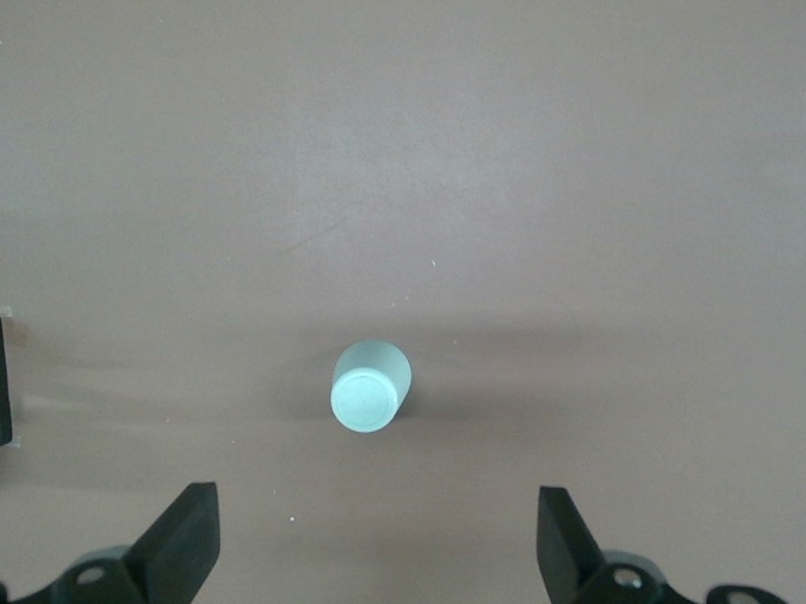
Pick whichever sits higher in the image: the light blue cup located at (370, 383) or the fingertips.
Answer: The light blue cup located at (370, 383)
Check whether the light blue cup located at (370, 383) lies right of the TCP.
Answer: No
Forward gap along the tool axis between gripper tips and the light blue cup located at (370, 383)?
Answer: 280 millimetres
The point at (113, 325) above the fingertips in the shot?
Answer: Yes
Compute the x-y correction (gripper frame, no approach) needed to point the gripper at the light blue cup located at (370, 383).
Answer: Left 27 millimetres, down 40 millimetres
